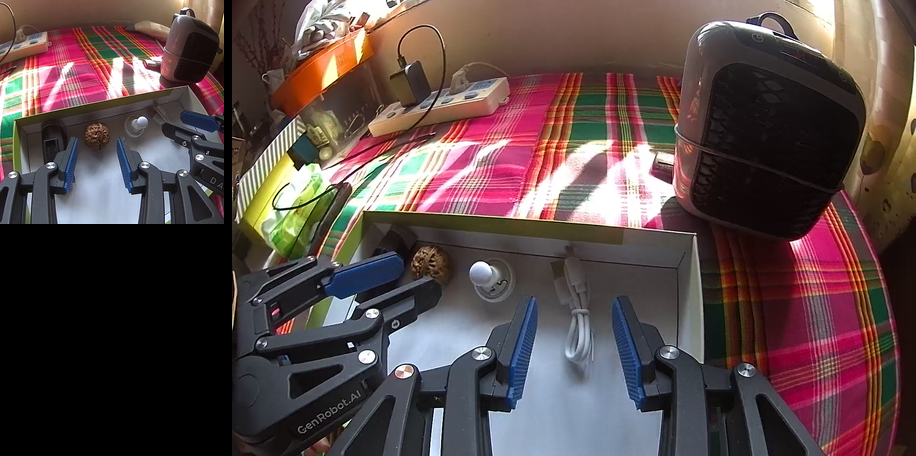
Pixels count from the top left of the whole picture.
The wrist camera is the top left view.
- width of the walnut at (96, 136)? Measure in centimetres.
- About 2.7 cm.
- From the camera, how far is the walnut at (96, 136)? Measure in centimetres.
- About 12.5 cm.
